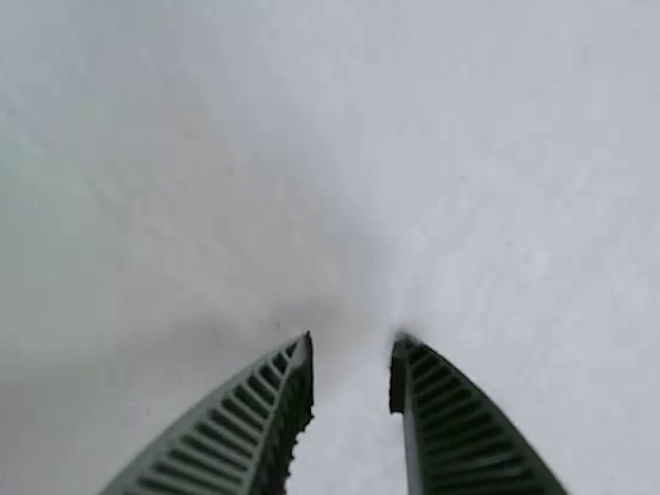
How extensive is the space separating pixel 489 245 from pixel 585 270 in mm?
27

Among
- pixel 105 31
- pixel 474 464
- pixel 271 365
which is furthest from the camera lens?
pixel 105 31

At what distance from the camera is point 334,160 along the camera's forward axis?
0.471 feet

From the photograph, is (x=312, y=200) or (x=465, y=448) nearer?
(x=465, y=448)

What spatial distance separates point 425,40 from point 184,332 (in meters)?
0.10

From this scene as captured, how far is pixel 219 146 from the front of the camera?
0.471 feet

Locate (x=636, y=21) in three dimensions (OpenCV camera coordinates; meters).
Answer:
(0.086, -0.063, 0.149)

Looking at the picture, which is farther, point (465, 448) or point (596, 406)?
point (596, 406)

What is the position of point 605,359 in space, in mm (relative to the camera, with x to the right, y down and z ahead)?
(74, 30, 141)

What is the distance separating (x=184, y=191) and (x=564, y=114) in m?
0.10

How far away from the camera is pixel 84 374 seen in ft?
0.46

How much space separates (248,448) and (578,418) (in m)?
0.09

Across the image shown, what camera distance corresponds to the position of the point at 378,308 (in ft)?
0.46

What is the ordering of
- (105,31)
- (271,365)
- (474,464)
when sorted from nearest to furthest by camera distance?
1. (474,464)
2. (271,365)
3. (105,31)

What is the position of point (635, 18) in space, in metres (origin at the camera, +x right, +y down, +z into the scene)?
(0.086, -0.064, 0.149)

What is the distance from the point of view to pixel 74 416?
139mm

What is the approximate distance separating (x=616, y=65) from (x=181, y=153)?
0.12 m

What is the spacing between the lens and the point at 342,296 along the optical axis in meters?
0.14

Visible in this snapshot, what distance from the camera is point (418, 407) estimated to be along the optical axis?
102mm

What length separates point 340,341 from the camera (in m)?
0.14

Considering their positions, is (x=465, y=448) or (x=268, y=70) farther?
(x=268, y=70)

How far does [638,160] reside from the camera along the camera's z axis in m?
0.15

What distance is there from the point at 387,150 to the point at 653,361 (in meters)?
0.09
